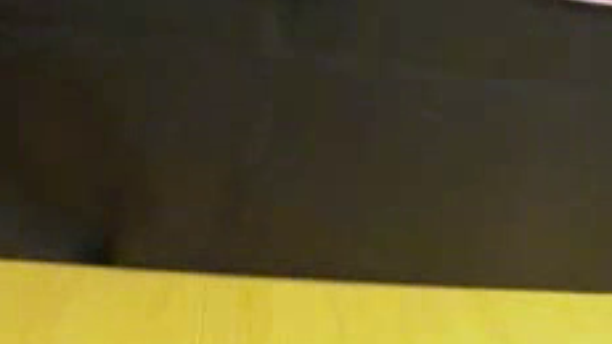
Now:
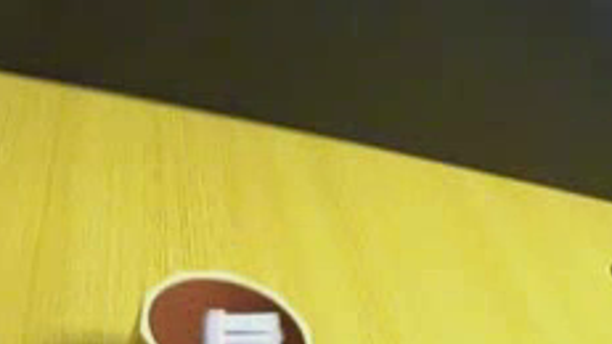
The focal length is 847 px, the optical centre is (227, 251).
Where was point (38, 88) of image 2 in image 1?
[227, 277]
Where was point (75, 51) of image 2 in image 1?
[254, 241]
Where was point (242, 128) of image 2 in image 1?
[413, 289]
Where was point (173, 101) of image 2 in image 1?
[348, 274]
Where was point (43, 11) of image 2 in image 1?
[220, 210]
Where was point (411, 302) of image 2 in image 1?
out of view
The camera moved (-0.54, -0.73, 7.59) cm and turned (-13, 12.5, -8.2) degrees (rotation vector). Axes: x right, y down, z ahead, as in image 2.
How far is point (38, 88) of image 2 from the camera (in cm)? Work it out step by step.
Same point in image 1: (227, 277)
Lens distortion: too large to triangulate
Depth by eye ≈ 64.0 cm
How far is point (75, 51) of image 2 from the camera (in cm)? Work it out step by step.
Same point in image 1: (254, 241)
Lens distortion: too large to triangulate
Depth by eye ≈ 61.3 cm
